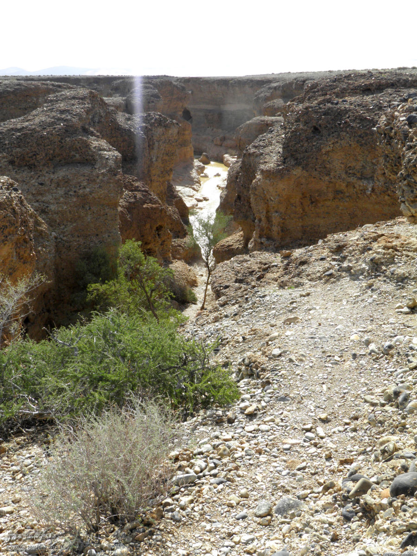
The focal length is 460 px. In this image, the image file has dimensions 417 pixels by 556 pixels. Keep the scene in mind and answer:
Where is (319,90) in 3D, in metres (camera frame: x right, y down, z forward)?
(2.77, -4.67, 11.48)

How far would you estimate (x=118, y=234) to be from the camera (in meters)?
11.6

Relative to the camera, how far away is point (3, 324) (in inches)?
272

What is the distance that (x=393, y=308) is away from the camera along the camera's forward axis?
5.79m

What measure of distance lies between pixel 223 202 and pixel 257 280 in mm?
12201

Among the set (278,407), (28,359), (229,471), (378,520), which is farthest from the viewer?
(28,359)

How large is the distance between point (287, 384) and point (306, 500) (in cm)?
173

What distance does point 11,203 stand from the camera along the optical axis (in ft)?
25.8

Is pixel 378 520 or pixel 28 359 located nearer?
pixel 378 520

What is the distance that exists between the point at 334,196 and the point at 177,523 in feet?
28.3

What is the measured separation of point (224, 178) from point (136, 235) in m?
16.4

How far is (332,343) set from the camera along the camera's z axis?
5484 millimetres

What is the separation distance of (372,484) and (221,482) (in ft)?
3.97

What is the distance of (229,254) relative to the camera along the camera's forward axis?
14711 mm

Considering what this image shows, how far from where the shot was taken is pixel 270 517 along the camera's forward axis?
3.26 metres

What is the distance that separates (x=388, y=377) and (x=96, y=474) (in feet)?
9.37

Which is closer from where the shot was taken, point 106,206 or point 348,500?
point 348,500

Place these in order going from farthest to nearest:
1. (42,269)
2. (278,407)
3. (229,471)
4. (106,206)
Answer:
(106,206)
(42,269)
(278,407)
(229,471)

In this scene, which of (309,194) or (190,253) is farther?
(190,253)

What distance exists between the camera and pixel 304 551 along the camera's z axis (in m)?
2.81

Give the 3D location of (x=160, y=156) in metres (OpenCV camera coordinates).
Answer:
(-1.82, -4.62, 17.47)

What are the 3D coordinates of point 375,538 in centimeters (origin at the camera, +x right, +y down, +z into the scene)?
(97, 150, 266)

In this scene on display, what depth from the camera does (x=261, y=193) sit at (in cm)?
1128
